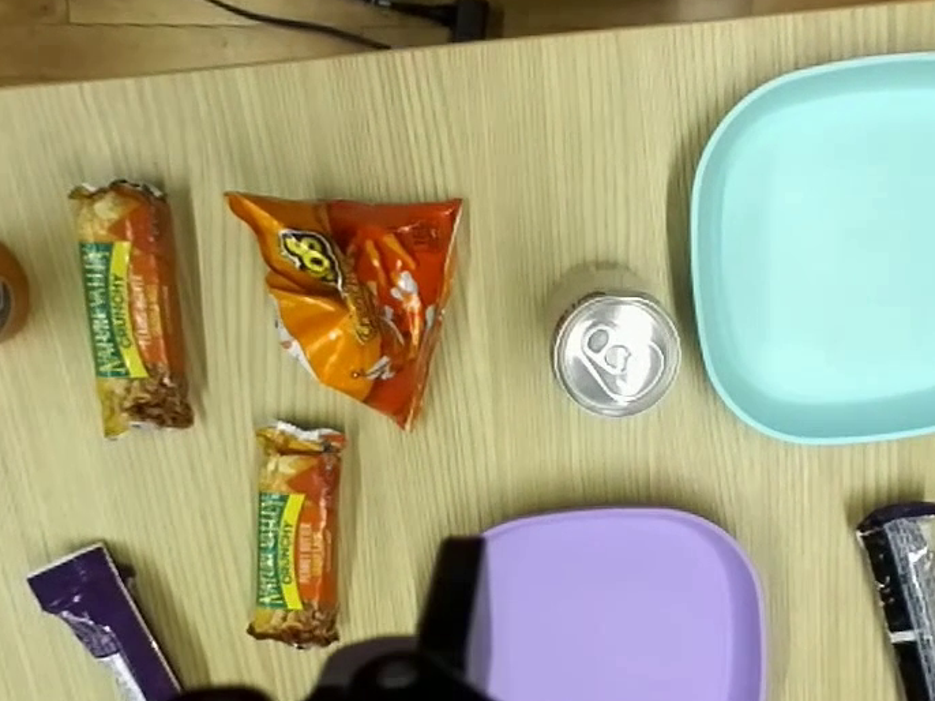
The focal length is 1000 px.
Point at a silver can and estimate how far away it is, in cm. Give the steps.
Location: (618, 352)
Endpoints: (552, 355), (679, 355)
Apparent span = 679 - 552 = 127 px
Physical span ≈ 5.4 cm
Depth = focal length · physical span / apparent span = 1000 · 5.4 / 127 = 42.5 cm
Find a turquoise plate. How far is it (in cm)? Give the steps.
Location: (882, 247)
Endpoints: (863, 58), (897, 438)
Apparent span = √((897 - 863)² + (438 - 58)²) = 382 px
Physical span ≈ 19.1 cm
Depth = focal length · physical span / apparent span = 1000 · 19.1 / 382 = 50.0 cm
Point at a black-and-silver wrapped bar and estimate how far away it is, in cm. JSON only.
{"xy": [917, 626], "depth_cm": 57.1}
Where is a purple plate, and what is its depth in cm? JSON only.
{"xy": [623, 636], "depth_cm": 57.7}
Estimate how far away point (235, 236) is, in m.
0.503
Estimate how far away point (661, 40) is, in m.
0.486
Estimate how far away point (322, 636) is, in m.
0.541
